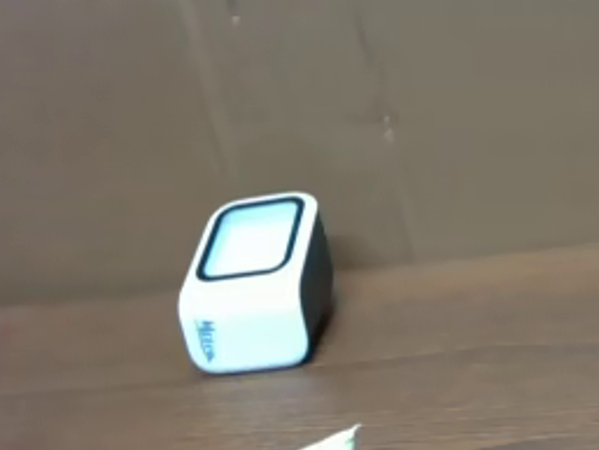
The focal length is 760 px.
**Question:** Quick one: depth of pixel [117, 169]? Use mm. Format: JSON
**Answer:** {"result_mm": 724}

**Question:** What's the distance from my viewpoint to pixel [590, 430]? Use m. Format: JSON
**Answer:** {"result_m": 0.373}

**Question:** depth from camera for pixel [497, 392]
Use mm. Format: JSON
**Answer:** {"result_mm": 431}

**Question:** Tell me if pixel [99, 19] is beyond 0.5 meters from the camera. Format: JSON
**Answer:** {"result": true}

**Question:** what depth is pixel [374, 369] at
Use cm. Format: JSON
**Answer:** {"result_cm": 50.0}

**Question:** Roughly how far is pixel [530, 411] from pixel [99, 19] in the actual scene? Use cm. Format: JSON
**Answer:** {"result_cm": 47.3}

